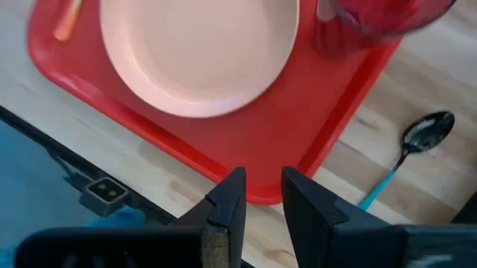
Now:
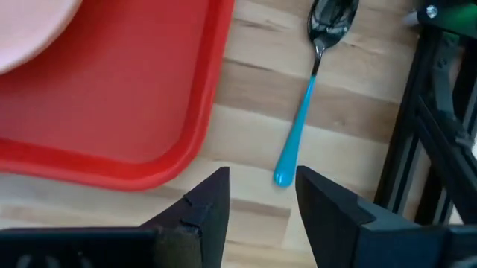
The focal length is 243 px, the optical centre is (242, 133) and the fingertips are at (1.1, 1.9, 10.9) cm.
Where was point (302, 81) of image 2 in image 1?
[385, 170]
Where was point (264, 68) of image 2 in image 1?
[361, 152]
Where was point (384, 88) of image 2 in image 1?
[449, 194]
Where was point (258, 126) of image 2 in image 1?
[341, 188]
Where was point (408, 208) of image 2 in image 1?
out of view
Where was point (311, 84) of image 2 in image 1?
[391, 173]
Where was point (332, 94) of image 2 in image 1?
[404, 185]
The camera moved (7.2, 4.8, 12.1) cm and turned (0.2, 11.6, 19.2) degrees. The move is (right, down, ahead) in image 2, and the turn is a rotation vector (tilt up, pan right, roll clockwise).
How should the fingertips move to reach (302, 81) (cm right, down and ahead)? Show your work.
Match in image 1: (385, 170)
Lens distortion: small
With the camera's turn undone = (385, 170) rotated by (-0.2, -11.6, -19.2) degrees = (330, 131)
Shift in y = 131 - 81 = 50 px
Pixels from centre = 131 - 133 = -2 px
Depth = (focal length · move down - pixels from centre · move ahead) / shift = (243 · 4.8 - (-2) · 12.1) / 50 = (1166.4 - (-24.2)) / 50 = 1190.6 / 50 = 23.8 cm
Right of the camera = (x - centre x) · depth / focal length = (302 - 242) · 23.8 / 243 = 5.9 cm
Down from the camera = (y - centre y) · depth / focal length = (81 - 133) · 23.8 / 243 = -5.1 cm
Offset = (right, down, depth) - fingertips = (5.9, -5.1, 23.8) - (1.1, 1.9, 10.9) = (4.8, -7.0, 12.9) cm
Between the fingers? no
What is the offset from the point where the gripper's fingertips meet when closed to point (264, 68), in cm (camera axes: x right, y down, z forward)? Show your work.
Match in image 1: (361, 152)
Lens distortion: small
With the camera's turn undone = (361, 152) rotated by (-0.2, -11.6, -19.2) degrees = (305, 122)
Shift in y = 122 - 68 = 54 px
Pixels from centre = 122 - 133 = -11 px
Depth = (focal length · move down - pixels from centre · move ahead) / shift = (243 · 4.8 - (-11) · 12.1) / 54 = (1166.4 - (-133.1)) / 54 = 1299.5 / 54 = 24.1 cm
Right of the camera = (x - centre x) · depth / focal length = (264 - 242) · 24.1 / 243 = 2.2 cm
Down from the camera = (y - centre y) · depth / focal length = (68 - 133) · 24.1 / 243 = -6.4 cm
Offset = (right, down, depth) - fingertips = (2.2, -6.4, 24.1) - (1.1, 1.9, 10.9) = (1.1, -8.3, 13.2) cm
Between the fingers? no
